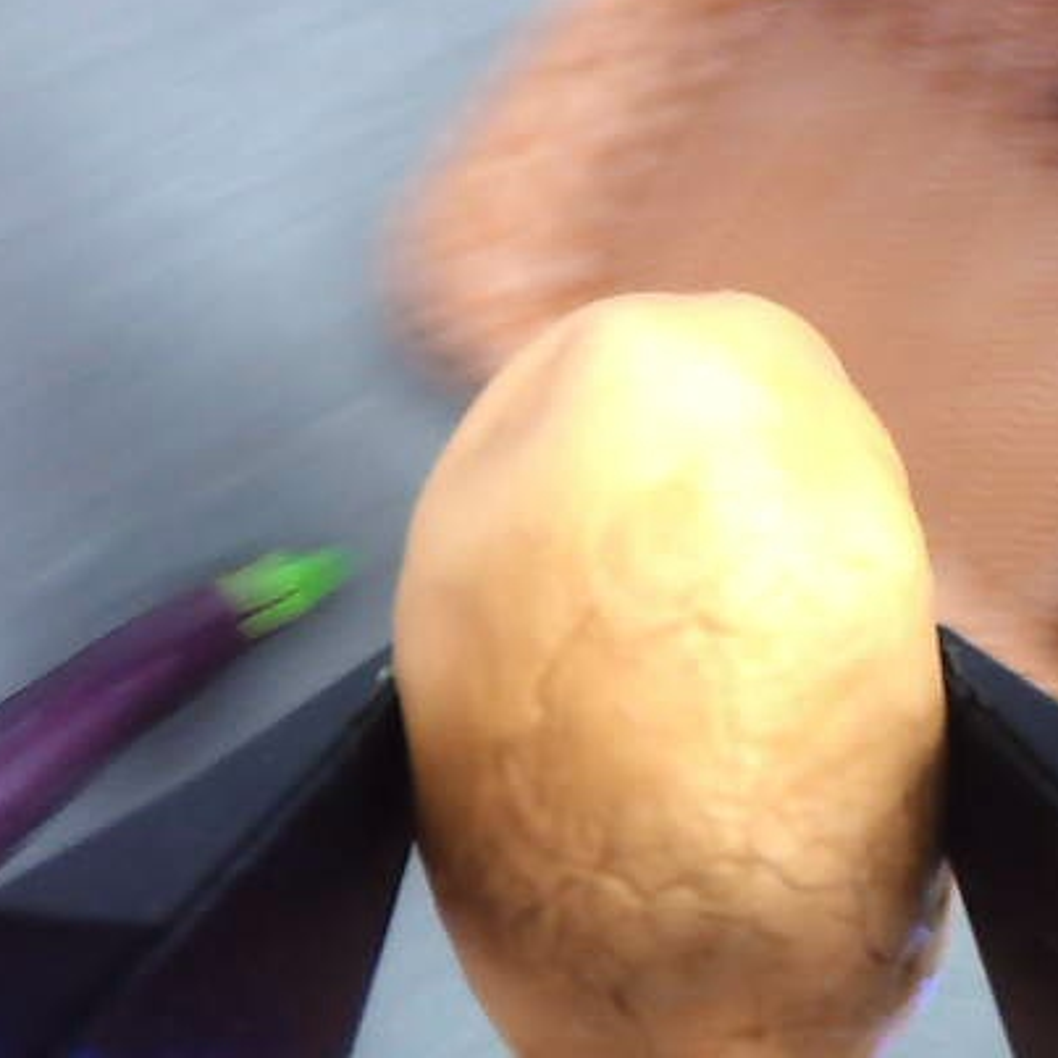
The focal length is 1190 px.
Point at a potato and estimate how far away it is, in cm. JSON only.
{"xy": [665, 623], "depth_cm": 9.0}
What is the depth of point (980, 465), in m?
0.41
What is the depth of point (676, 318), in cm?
10.4
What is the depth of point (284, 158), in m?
0.54
